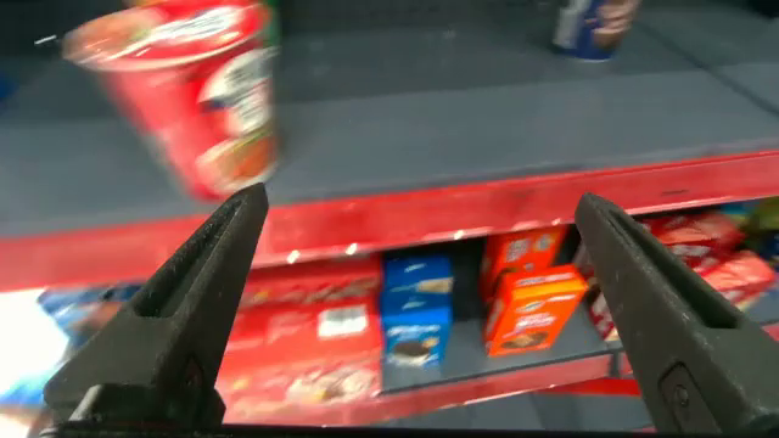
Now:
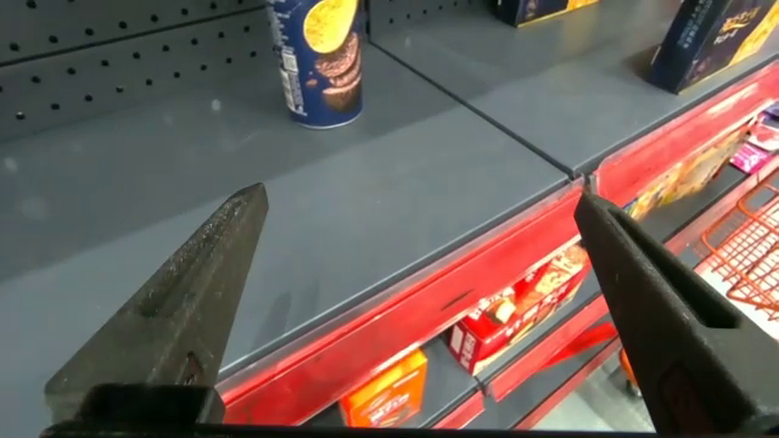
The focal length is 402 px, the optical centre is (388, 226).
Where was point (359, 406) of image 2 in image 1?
[517, 300]
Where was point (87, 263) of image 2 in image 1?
[429, 100]
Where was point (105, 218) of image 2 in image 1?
[436, 81]
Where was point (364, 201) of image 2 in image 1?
[616, 110]
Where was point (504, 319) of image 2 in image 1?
hidden
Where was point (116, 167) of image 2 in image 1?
[439, 56]
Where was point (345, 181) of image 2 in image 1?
[601, 96]
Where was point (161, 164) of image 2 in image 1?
[468, 60]
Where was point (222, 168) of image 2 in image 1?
[510, 71]
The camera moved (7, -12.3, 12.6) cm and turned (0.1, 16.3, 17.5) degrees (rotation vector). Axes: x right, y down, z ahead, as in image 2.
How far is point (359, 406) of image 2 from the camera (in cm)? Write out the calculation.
Match in image 1: (517, 300)
Lens distortion: small
With the camera's turn undone = (517, 300) rotated by (-0.1, -16.3, -17.5) degrees = (415, 274)
Parallax in y = 274 - 406 = -132 px
Pixels from centre = 274 - 226 = 48 px
Depth = (focal length * move down - pixels from centre * move ahead) / parallax = (402 * (-12.3) - 48 * 12.6) / (-132) = (-4944.6 - 604.8) / (-132) = -5549.4 / (-132) = 42.0 cm
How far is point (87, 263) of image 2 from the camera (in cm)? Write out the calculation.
Match in image 1: (429, 100)
Lens distortion: small
With the camera's turn undone = (429, 100) rotated by (-0.1, -16.3, -17.5) degrees = (274, 109)
Parallax in x = 274 - 87 = 187 px
Pixels from centre = 274 - 388 = -114 px
Depth = (focal length * move right - pixels from centre * move ahead) / parallax = (402 * 7 - (-114) * 12.6) / 187 = (2814 - (-1436.4)) / 187 = 4250.4 / 187 = 22.7 cm
